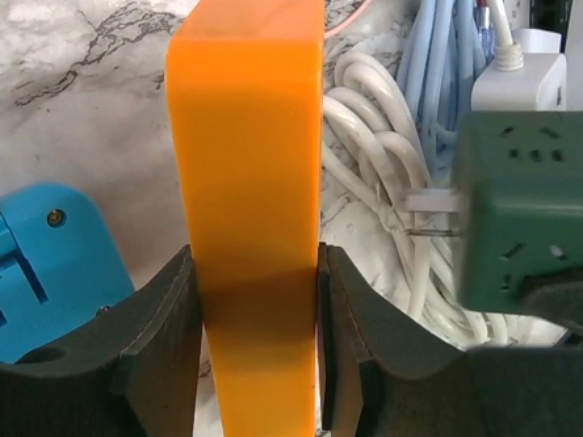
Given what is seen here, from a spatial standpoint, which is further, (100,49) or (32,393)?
(100,49)

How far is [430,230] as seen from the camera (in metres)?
0.225

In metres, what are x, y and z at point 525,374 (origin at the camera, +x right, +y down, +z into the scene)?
(0.015, 0.010, 0.034)

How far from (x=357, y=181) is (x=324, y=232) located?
2.9 cm

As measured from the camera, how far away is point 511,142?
16.6 cm

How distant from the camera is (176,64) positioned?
0.319 feet

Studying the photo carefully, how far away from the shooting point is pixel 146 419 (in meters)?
0.082

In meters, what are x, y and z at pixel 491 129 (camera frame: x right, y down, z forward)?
(0.068, -0.030, 0.173)

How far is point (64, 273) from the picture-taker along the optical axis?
0.521 feet

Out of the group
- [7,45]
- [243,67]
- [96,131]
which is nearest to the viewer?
[243,67]

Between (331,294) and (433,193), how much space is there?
10.6 centimetres

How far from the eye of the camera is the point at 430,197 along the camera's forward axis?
7.92 inches

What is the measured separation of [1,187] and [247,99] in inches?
4.01

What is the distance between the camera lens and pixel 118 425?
0.227ft

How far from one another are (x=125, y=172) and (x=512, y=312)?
5.63 inches

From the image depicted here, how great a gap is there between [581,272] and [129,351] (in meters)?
0.142

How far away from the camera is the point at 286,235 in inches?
4.69

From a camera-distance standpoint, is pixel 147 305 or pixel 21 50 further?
pixel 21 50

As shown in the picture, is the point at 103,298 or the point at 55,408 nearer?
the point at 55,408

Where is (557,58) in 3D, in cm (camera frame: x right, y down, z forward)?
(13.0, -7.8, 24.6)

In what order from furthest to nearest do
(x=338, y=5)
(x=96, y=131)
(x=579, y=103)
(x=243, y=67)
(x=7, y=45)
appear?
(x=579, y=103) → (x=338, y=5) → (x=96, y=131) → (x=7, y=45) → (x=243, y=67)

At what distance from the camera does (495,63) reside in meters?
0.250

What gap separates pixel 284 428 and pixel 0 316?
94mm
